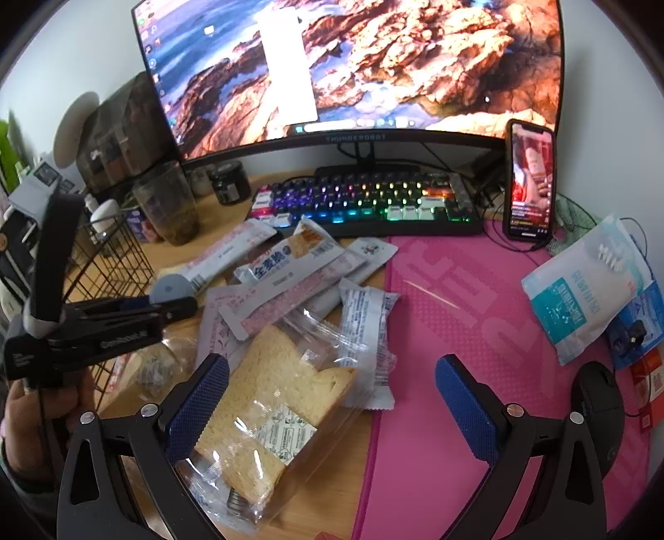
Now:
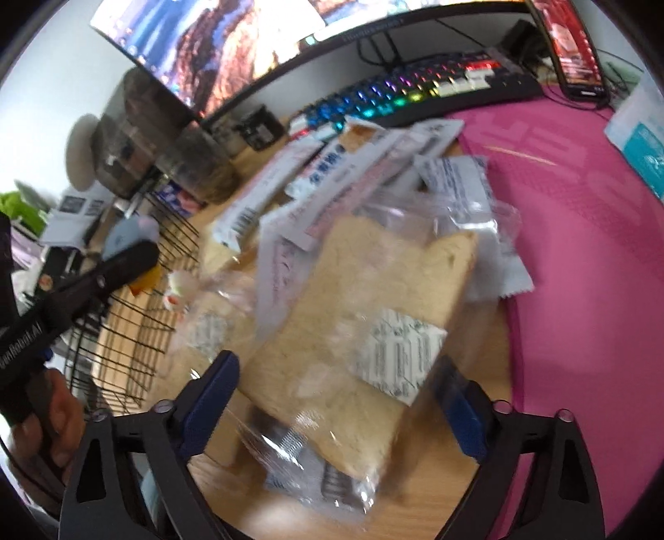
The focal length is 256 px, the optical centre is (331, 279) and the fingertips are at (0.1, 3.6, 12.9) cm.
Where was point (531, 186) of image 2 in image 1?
[427, 325]
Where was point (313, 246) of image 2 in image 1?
[244, 338]
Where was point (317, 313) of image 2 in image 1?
[238, 394]
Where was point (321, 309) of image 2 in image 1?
[241, 392]
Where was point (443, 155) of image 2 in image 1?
[366, 280]
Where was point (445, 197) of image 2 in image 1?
[348, 330]
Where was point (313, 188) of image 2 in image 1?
[256, 281]
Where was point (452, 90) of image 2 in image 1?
[400, 215]
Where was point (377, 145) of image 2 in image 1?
[316, 258]
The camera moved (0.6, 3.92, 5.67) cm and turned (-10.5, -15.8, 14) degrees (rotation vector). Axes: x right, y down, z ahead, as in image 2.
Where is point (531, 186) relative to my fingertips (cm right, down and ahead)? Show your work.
In image 1: (427, 325)
Lens distortion: too large to triangulate
Depth ~ 12.7 cm
Right of the camera ~ 13.7 cm
Down from the camera ~ -6.3 cm
Offset = (right, down, depth) - fingertips = (13.7, -6.3, 12.7) - (0.1, 3.6, 12.9) = (13.6, -9.9, -0.2) cm
Would closing now pinch that exact spot? no
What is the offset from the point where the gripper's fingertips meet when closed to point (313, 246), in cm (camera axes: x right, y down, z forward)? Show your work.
In image 1: (244, 338)
Lens distortion: too large to triangulate
Depth ~ 15.6 cm
Right of the camera = (x - centre x) * depth / focal length = (313 - 331) * 15.6 / 256 = -1.1 cm
Down from the camera = (y - centre y) * depth / focal length = (246 - 279) * 15.6 / 256 = -2.0 cm
Offset = (right, down, depth) - fingertips = (-1.1, -2.0, 15.6) - (0.1, 3.6, 12.9) = (-1.2, -5.6, 2.7) cm
Would closing now pinch that exact spot? no
